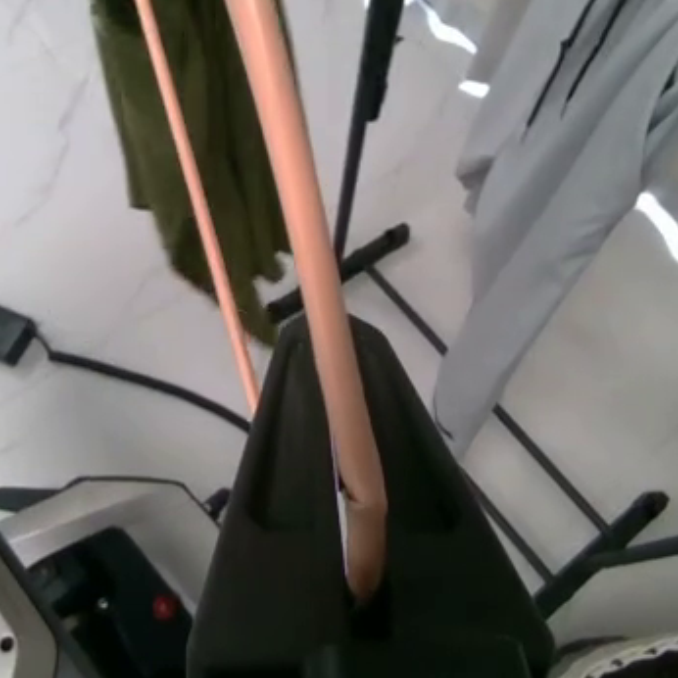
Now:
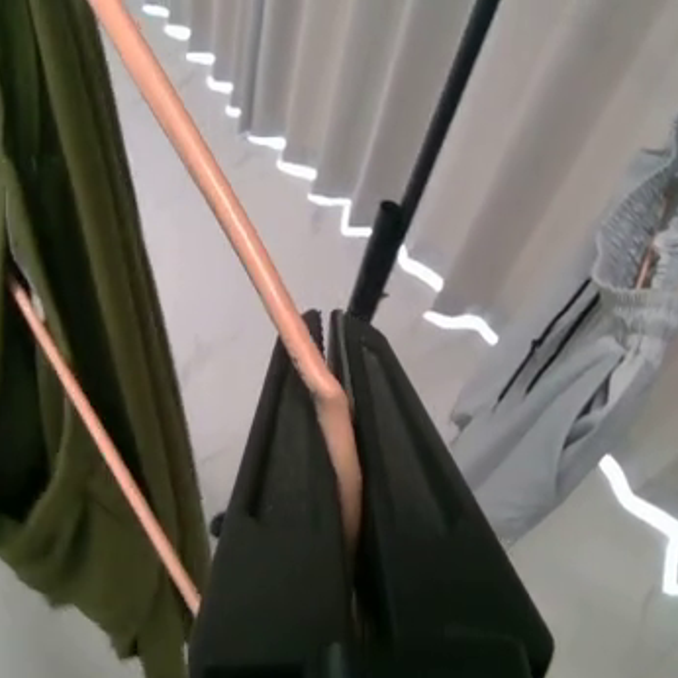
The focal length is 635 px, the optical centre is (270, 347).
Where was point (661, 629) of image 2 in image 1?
out of view
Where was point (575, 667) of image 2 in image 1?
[614, 423]
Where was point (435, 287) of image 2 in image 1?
[470, 50]
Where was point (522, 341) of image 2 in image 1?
[551, 54]
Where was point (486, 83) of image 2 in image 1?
out of view
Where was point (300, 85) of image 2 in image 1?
out of view
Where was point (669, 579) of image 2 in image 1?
out of view
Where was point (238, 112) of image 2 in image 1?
out of view
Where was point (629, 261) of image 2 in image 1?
out of view
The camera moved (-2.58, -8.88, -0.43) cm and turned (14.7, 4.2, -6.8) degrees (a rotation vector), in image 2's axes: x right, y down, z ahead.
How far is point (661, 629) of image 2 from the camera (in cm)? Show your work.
Same point in image 1: out of view, so can't triangulate
Depth ~ 125.6 cm
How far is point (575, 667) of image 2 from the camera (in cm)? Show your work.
Same point in image 1: (614, 423)
Lens distortion: too large to triangulate
Depth ~ 118.0 cm
